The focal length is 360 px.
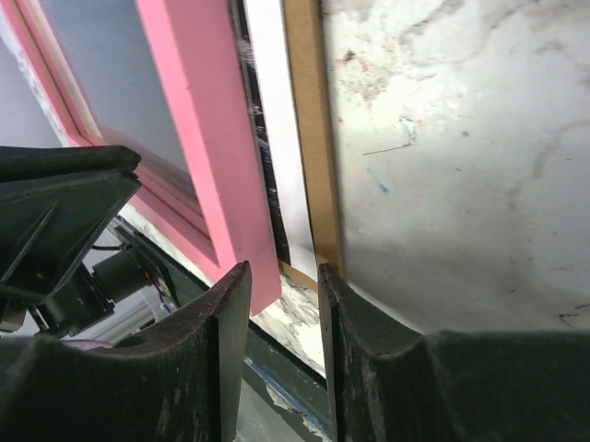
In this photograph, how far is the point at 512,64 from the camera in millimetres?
68

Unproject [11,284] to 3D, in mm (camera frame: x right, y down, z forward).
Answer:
(-139, 29, 174)

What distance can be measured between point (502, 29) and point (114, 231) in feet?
1.945

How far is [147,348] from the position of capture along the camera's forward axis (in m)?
0.067

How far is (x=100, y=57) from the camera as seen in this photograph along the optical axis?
232 mm

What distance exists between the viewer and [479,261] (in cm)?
9.6

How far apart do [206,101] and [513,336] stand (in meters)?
0.112

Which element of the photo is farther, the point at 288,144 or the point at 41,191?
the point at 41,191

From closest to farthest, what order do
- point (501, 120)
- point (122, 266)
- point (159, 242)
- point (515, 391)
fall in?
point (515, 391) → point (501, 120) → point (159, 242) → point (122, 266)

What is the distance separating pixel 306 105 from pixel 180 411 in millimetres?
88

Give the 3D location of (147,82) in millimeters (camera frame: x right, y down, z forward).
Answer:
(-82, -77, 194)

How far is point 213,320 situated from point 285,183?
66 millimetres

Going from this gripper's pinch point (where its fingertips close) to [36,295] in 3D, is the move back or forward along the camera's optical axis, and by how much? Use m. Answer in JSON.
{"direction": "forward", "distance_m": 0.033}

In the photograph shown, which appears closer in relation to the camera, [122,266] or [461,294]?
[461,294]

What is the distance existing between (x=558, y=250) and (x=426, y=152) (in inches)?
1.46

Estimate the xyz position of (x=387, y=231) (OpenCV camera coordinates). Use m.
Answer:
(0.029, 0.003, 0.117)

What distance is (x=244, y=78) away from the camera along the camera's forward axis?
0.124 meters

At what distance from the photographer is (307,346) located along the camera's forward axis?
0.727ft

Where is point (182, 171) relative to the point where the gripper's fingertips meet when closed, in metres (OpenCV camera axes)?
(-0.064, -0.051, 0.069)

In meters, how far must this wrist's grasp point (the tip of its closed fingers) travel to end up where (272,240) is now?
0.021

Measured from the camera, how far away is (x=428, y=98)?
0.278 feet

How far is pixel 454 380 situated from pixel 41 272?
214 millimetres

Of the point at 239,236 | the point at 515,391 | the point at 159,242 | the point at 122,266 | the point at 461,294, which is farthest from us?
the point at 122,266

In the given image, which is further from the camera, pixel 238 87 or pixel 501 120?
pixel 238 87

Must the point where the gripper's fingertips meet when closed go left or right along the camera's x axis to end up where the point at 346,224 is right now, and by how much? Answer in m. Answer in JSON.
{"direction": "right", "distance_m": 0.023}

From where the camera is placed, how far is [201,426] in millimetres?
77

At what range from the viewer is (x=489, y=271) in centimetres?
9.5
